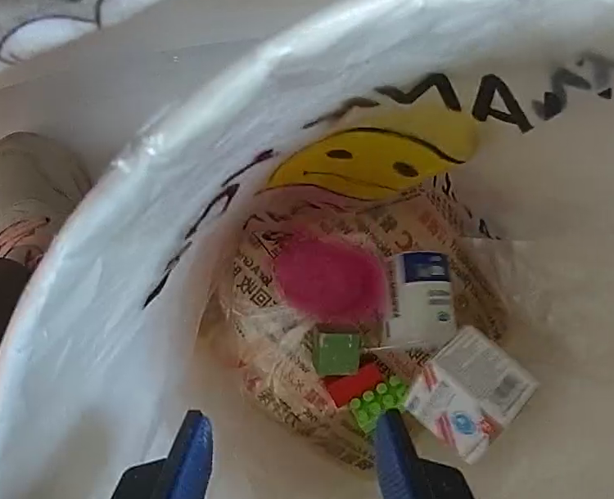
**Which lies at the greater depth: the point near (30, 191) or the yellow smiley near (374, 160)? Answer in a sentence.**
The point near (30, 191) is farther.

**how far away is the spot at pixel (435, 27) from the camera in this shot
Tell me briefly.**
Looks like 8.7 centimetres.

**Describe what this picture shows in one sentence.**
Two blue-grey gripper fingers reach into a white bag-like container that has a yellow face on its inner wall and holds toy bricks, a small box, a white container with a dark label and a pink item on top of printed plastic.

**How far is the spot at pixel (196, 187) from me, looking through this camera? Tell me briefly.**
Roughly 11.0 centimetres.

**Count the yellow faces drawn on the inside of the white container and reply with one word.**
One

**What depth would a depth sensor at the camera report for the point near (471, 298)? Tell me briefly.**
Depth: 32.5 centimetres.

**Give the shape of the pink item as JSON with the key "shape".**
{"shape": "oval"}

